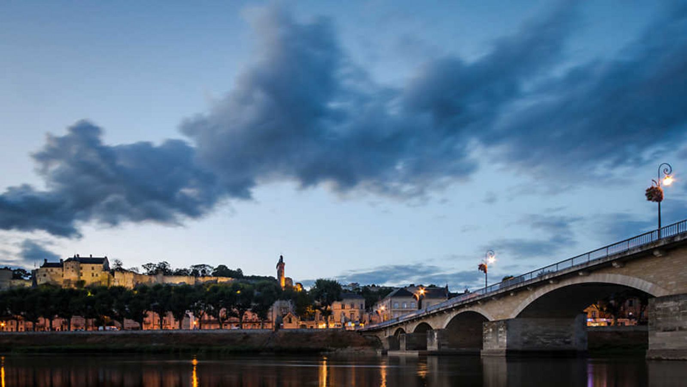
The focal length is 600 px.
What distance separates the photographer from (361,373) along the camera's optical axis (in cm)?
3766

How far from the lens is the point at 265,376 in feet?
116

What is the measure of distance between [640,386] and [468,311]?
138 ft

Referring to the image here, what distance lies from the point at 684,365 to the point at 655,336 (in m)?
4.68

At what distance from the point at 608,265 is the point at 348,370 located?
791 inches

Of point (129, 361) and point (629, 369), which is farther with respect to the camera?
point (129, 361)

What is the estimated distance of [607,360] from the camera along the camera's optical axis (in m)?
52.4

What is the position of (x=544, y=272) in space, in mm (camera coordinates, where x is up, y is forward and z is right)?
(-6886, 52344, 17582)

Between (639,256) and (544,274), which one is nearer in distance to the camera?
(639,256)

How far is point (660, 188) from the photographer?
39.2m

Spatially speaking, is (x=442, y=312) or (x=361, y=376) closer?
(x=361, y=376)

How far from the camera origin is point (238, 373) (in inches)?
1559

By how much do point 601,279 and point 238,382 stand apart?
2780 cm

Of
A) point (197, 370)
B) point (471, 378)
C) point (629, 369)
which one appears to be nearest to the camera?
point (471, 378)

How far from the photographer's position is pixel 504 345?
55.4 meters

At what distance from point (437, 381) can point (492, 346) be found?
30.5 meters

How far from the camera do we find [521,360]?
161 feet

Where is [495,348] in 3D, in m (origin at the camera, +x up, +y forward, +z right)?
(-14.73, 57.16, 14.53)

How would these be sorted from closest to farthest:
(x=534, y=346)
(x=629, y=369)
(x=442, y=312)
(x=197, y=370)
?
(x=629, y=369) < (x=197, y=370) < (x=534, y=346) < (x=442, y=312)

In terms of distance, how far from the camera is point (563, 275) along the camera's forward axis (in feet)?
158

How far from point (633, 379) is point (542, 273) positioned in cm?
2380

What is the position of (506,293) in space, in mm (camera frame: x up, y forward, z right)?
(-9668, 58000, 15739)

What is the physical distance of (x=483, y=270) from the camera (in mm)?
73688
